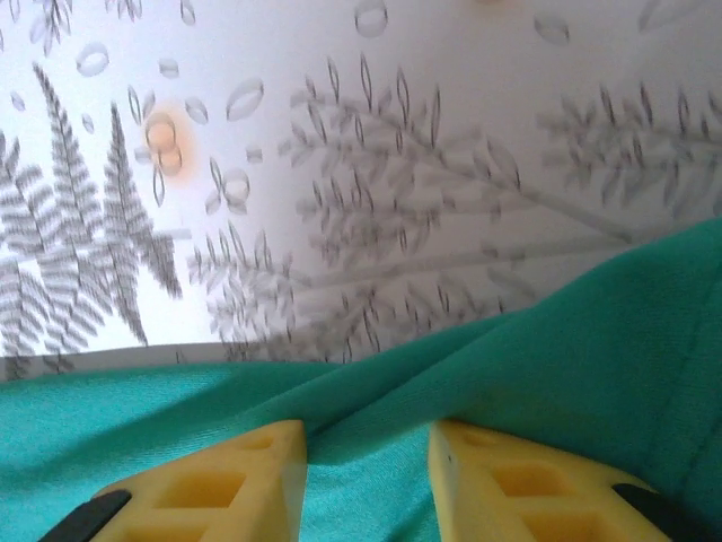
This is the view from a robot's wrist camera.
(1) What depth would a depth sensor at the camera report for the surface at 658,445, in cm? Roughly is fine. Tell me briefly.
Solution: In this image, the depth of the surface at 658,445 is roughly 7 centimetres.
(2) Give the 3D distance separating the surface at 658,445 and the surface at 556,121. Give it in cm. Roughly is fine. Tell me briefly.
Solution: The estimated distance from the surface at 556,121 to the surface at 658,445 is 6 centimetres.
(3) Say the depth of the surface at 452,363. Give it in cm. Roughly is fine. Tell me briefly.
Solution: In camera coordinates, the surface at 452,363 has a depth of 8 centimetres.
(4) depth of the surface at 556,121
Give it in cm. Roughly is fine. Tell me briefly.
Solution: The surface at 556,121 is at a depth of 8 centimetres.
